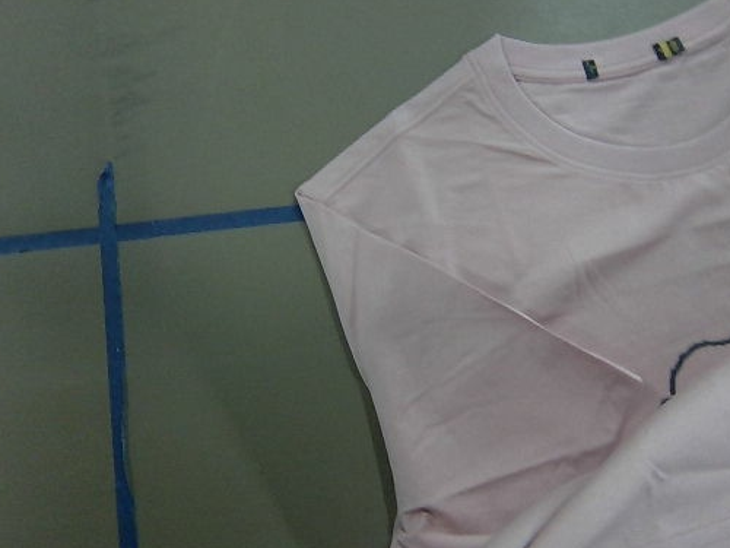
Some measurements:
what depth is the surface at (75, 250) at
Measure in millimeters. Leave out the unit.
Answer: 395
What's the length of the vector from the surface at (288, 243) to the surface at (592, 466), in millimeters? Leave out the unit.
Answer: 211
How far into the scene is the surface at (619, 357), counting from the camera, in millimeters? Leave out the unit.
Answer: 378
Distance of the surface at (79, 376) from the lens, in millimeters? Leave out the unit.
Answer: 384
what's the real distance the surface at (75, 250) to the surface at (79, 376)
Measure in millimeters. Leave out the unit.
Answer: 71
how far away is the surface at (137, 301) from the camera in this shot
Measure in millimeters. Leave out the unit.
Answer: 390
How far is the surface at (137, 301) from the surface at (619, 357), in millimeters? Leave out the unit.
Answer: 274
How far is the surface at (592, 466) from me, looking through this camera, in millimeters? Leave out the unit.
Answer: 368
